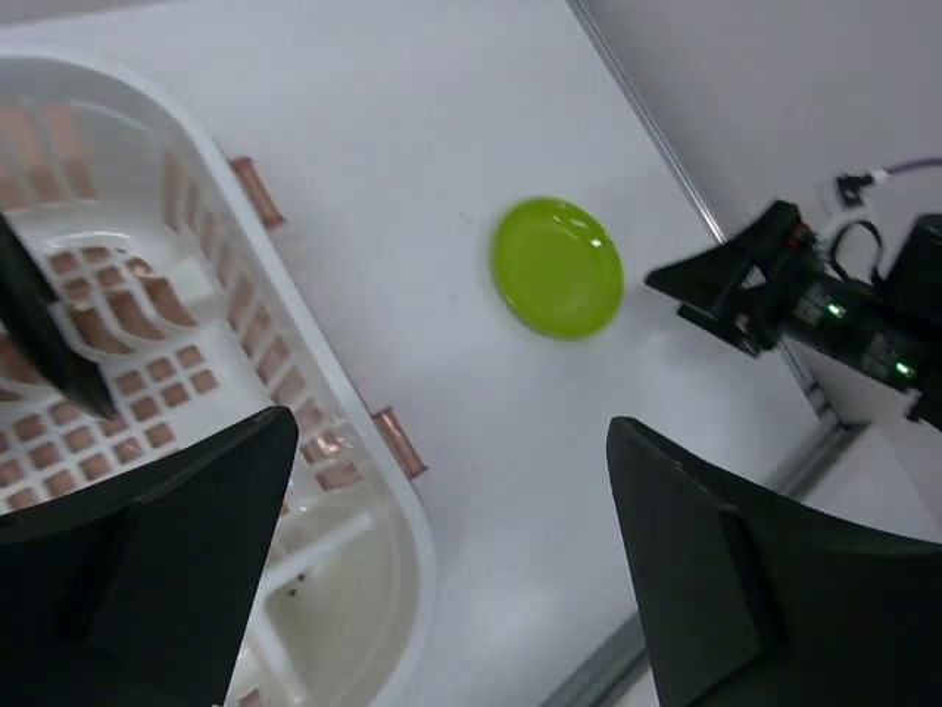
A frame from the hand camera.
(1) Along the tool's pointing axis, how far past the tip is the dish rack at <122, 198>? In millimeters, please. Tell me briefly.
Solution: 264 mm.
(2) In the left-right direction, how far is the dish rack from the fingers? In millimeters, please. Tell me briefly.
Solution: About 245 mm to the left, I think.
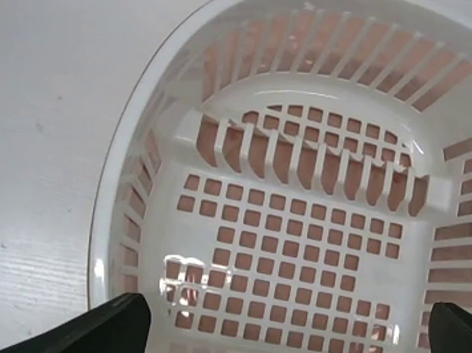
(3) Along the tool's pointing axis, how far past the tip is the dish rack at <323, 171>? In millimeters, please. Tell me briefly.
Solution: 321 mm.
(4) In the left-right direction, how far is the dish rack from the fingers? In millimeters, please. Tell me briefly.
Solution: About 20 mm to the right, I think.
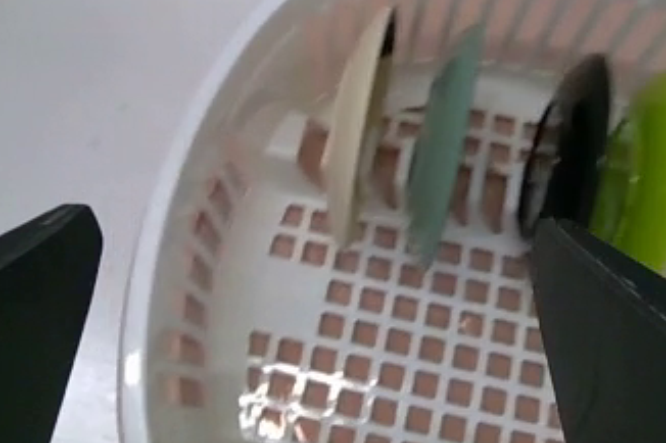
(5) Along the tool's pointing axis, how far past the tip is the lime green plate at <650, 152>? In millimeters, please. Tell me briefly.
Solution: 187 mm.
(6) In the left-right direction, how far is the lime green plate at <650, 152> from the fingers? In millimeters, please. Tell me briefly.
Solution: About 170 mm to the right, I think.
